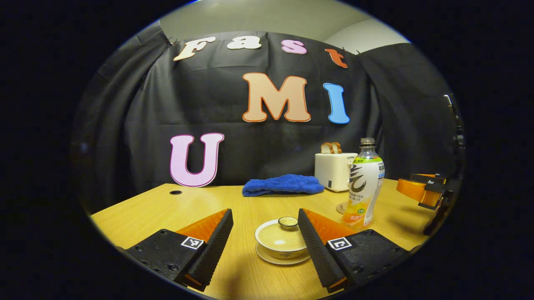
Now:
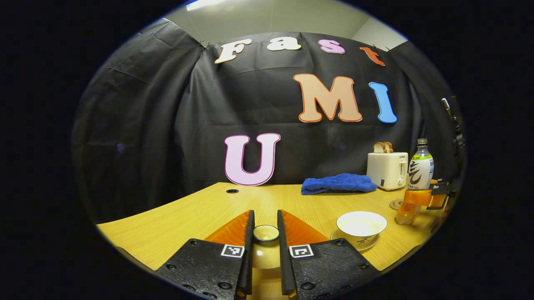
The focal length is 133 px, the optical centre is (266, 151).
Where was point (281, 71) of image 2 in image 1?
[233, 69]
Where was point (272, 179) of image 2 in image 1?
[215, 180]
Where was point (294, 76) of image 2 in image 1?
[244, 75]
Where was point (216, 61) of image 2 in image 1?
[175, 58]
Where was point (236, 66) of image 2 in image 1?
[192, 63]
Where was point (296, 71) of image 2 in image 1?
[248, 70]
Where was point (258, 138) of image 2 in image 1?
[202, 138]
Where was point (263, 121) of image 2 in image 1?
[208, 121]
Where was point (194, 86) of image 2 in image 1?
[148, 84]
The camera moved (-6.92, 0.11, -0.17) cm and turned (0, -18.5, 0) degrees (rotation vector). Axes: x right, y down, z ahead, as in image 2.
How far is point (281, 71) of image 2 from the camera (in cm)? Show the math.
Same point in image 1: (233, 69)
Lens distortion: too large to triangulate
Depth by eye ≈ 63.5 cm
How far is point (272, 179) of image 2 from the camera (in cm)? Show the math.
Same point in image 1: (215, 180)
Lens distortion: too large to triangulate
Depth by eye ≈ 64.4 cm
